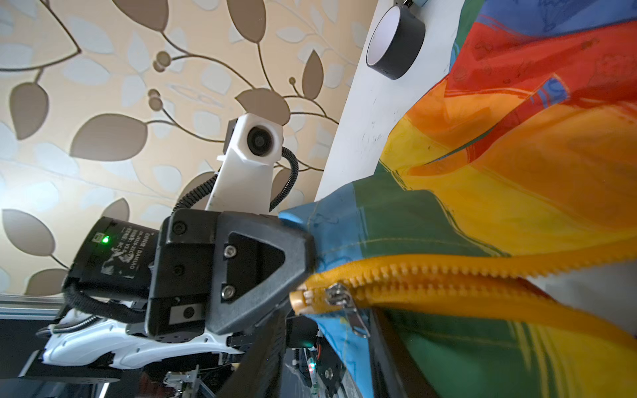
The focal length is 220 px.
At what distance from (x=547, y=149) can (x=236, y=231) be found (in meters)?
0.206

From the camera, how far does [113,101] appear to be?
475mm

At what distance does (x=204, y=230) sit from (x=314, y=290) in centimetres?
9.3

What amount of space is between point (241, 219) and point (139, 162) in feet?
1.796

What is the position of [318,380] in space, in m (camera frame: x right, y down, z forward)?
(-0.012, 0.281, 0.357)

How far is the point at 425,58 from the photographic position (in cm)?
32.9

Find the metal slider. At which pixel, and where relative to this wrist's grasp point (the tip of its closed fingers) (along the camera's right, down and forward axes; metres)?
(339, 293), offset (0.007, -0.012, -0.002)

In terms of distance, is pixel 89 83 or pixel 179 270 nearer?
pixel 179 270

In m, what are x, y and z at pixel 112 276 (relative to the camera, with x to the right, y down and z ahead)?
(-0.168, 0.061, 0.175)

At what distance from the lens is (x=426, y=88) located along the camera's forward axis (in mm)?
313

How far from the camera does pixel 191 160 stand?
0.553 meters

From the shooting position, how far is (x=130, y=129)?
49.7cm

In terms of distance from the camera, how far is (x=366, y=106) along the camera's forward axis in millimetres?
458

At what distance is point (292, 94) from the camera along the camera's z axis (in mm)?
589

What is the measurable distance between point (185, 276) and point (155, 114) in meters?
0.515

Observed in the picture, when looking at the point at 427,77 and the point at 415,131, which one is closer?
the point at 415,131

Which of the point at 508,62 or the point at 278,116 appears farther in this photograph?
the point at 278,116

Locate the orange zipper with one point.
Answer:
(431,276)

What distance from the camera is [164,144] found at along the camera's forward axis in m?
0.525
